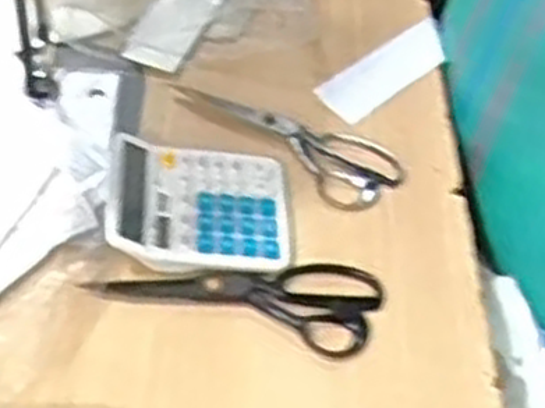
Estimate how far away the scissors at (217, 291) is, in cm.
78.7
